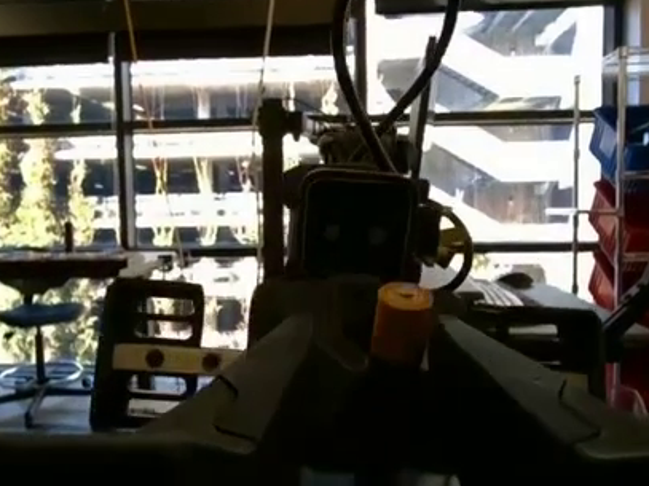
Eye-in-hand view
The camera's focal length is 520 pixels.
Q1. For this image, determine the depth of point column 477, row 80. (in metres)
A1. 3.322 m.

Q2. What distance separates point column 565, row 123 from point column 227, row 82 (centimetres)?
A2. Close to 219.5 cm.

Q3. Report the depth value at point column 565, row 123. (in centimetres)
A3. 333.9 cm or so.

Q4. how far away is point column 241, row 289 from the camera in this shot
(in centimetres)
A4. Somewhere near 338.0 cm.

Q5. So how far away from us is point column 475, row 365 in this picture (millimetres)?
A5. I'd estimate 79 mm.

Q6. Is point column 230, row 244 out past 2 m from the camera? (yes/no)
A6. Yes.

